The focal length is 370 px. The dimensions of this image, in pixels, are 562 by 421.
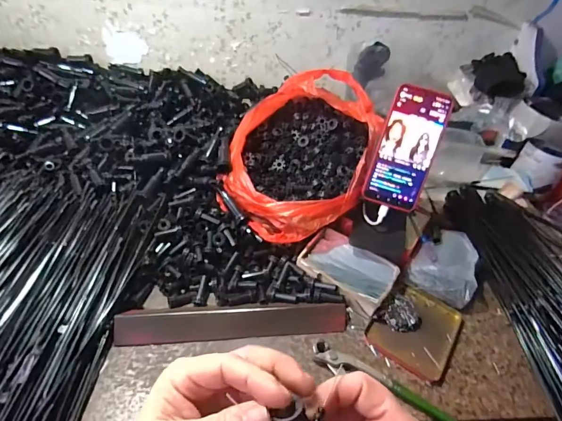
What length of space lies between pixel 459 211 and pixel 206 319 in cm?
45.6

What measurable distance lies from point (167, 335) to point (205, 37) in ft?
1.920

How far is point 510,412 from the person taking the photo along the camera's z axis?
16.84 inches

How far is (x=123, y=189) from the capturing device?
0.578 m

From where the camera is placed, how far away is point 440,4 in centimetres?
73.1

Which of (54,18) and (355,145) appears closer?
(355,145)

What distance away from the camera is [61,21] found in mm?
712

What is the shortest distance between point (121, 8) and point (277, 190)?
19.06 inches

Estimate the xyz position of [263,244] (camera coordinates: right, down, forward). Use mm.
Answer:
(-26, 51, 552)

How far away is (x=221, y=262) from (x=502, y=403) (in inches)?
15.39

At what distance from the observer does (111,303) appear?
45.3 centimetres

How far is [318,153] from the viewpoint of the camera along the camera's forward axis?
583 millimetres

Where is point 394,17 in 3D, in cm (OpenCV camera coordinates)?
(22.3, -38.0, 72.6)

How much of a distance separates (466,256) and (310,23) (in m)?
0.531

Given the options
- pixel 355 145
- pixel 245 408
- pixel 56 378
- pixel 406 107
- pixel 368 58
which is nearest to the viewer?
pixel 245 408

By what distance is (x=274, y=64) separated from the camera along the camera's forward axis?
2.598 feet

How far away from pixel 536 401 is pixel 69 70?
928 millimetres

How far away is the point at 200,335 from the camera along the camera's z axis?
470 millimetres

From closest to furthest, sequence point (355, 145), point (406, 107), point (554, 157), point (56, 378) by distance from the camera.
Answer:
point (56, 378)
point (406, 107)
point (355, 145)
point (554, 157)

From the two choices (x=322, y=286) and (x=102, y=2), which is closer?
(x=322, y=286)

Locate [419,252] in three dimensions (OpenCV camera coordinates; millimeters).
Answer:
(204, 62, 546)

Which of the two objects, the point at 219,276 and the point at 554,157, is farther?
the point at 554,157

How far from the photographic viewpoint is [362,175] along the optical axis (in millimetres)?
526
